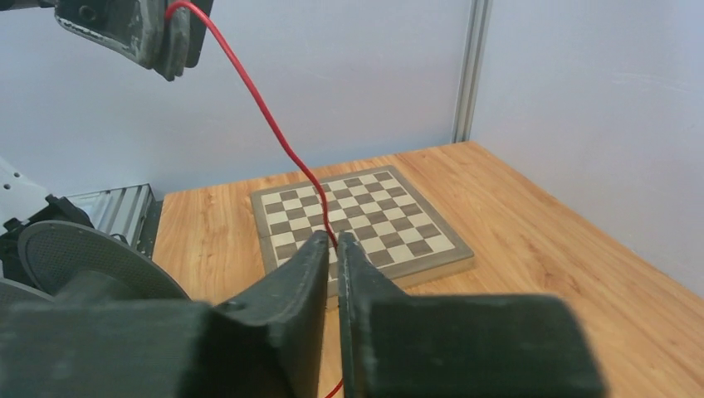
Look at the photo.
Find the checkerboard and give the pixel. Answer not visible if you can't see it. -> (358, 215)
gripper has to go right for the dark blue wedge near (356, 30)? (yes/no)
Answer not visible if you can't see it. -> not visible
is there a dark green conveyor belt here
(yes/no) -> No.
